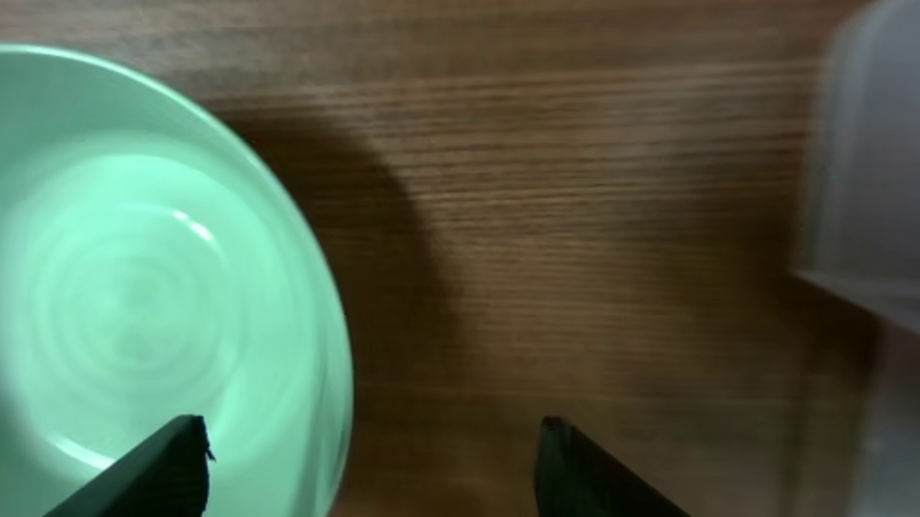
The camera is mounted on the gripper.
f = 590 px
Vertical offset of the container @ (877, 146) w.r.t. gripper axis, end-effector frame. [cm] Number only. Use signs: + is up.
3.2

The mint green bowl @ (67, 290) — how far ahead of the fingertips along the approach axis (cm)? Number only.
5.7

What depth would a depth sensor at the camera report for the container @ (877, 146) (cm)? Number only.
13.3

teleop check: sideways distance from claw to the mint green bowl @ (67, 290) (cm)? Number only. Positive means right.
-7.8

